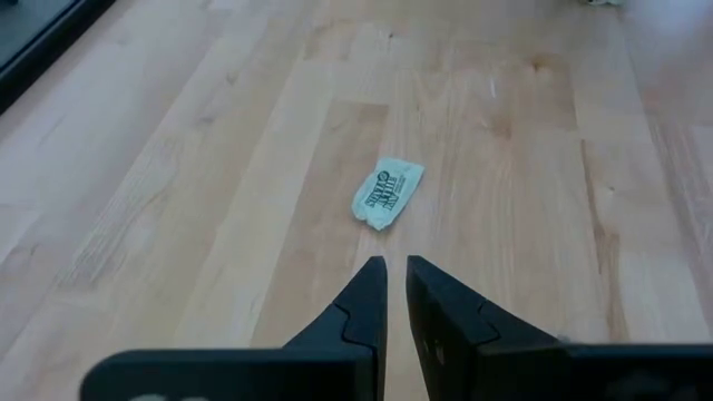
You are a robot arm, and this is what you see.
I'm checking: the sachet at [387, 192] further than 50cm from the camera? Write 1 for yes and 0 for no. 0
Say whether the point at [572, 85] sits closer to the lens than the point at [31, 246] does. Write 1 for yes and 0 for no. 0
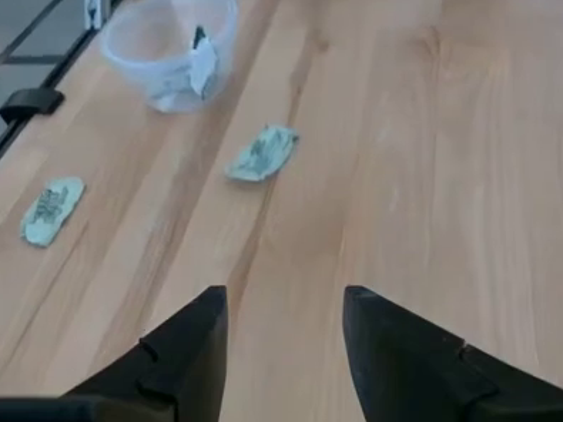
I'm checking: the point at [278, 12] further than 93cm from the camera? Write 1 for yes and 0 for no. 0
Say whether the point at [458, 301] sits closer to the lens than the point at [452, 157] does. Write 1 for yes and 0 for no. 1
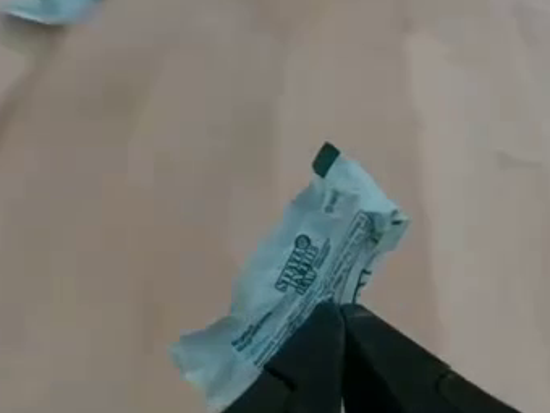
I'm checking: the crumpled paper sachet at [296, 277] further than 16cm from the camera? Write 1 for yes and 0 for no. 0
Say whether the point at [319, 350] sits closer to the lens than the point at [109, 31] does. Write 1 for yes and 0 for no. 1
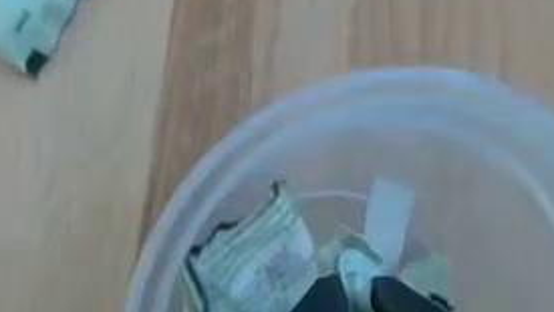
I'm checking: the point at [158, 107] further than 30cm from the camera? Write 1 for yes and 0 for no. 0
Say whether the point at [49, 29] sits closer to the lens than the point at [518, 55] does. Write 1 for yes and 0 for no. 1
